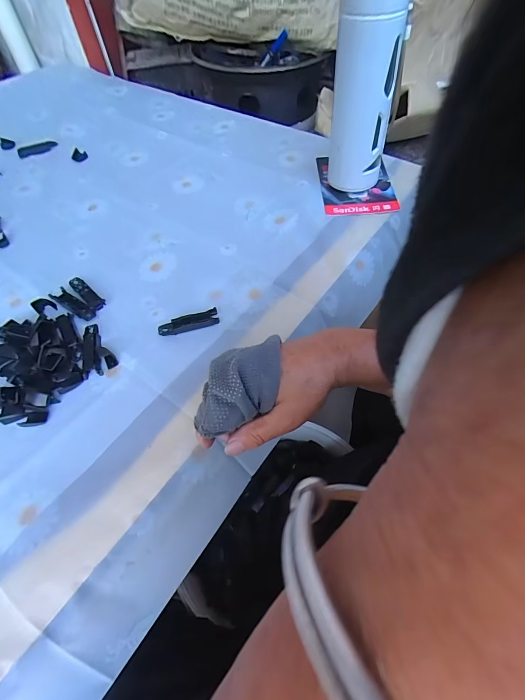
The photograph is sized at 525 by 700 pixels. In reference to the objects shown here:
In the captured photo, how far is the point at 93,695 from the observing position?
228mm

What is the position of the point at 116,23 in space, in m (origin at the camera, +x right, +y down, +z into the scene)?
(-0.312, -0.702, 0.793)

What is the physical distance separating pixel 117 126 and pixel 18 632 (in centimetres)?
72.9

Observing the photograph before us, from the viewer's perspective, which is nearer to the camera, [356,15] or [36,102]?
[356,15]

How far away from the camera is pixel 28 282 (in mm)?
424

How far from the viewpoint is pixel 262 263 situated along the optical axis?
41.3 cm

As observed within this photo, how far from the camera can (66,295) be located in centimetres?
40.1

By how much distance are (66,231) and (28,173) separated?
0.196 m

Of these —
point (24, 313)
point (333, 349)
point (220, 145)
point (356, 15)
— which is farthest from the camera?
point (220, 145)

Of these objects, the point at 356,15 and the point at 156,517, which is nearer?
the point at 156,517

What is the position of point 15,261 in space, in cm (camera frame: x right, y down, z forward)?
(-31.5, -11.0, 45.0)

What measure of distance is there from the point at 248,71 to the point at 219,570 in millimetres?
908

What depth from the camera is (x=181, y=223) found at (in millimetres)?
459

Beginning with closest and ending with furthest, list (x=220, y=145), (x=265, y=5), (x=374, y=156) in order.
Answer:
(x=374, y=156)
(x=220, y=145)
(x=265, y=5)

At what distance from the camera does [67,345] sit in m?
0.359

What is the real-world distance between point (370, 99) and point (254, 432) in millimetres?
400

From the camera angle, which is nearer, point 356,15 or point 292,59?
point 356,15

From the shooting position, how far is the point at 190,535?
28.5cm

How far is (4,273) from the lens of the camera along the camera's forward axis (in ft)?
1.437

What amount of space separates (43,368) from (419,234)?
58.2 cm

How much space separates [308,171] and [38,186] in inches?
16.50

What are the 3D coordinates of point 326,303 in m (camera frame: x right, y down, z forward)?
(0.074, -0.051, 0.382)

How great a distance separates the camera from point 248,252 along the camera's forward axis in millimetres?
427
